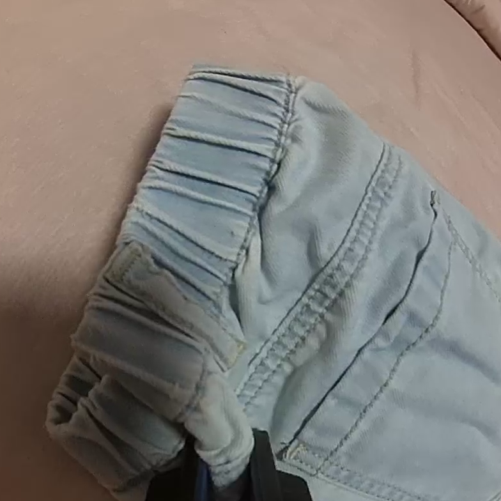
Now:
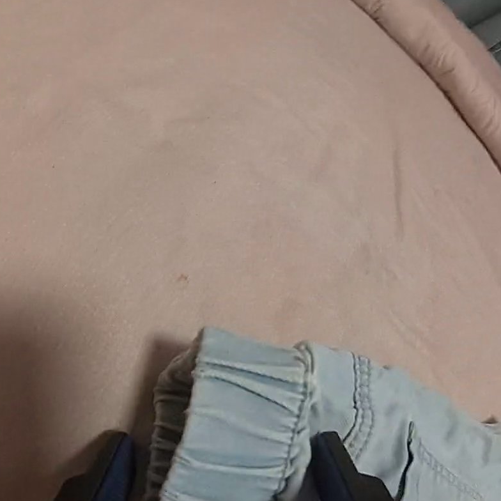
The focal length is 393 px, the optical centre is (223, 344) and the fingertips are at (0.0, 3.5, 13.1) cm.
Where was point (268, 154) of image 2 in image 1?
[278, 23]
